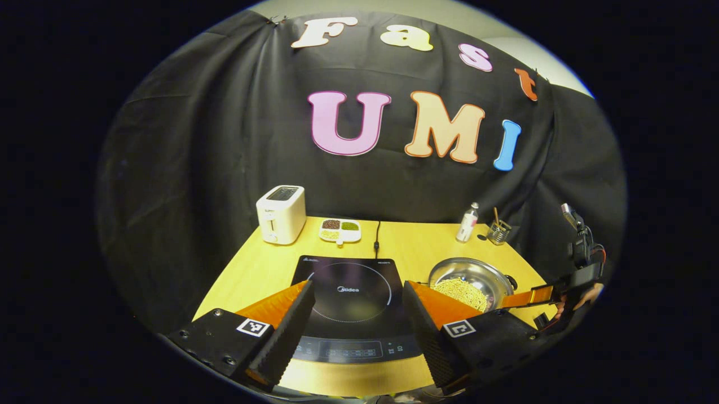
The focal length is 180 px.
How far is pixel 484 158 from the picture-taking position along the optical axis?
25.38 inches

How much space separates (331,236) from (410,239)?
0.972 feet

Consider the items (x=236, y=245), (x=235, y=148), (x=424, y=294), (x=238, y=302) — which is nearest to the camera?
(x=424, y=294)

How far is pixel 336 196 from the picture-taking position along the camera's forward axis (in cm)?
74.4

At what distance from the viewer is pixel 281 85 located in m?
0.55

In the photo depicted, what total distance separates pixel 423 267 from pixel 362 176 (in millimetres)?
442

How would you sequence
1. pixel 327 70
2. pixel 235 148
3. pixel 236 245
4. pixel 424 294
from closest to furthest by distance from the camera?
pixel 424 294
pixel 327 70
pixel 235 148
pixel 236 245

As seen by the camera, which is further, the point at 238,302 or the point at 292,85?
the point at 292,85

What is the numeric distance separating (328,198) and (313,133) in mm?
309

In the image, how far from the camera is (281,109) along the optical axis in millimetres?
597

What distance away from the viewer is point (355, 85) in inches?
22.01

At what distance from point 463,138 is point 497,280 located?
601 mm

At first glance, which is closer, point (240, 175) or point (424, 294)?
point (424, 294)

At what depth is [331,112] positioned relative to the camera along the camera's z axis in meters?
0.61

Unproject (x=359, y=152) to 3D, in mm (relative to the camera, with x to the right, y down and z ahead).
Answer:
(0, -213, 668)

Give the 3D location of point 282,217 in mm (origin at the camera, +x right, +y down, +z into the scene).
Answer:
(-233, 51, 508)

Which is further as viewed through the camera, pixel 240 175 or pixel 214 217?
pixel 240 175

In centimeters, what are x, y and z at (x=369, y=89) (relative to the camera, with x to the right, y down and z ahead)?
(3.9, -48.6, 56.4)

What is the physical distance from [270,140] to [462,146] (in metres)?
0.79

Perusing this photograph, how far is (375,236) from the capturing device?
0.67m

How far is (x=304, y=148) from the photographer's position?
668 mm

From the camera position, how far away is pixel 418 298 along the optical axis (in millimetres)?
107

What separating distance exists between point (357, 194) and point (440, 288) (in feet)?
1.66
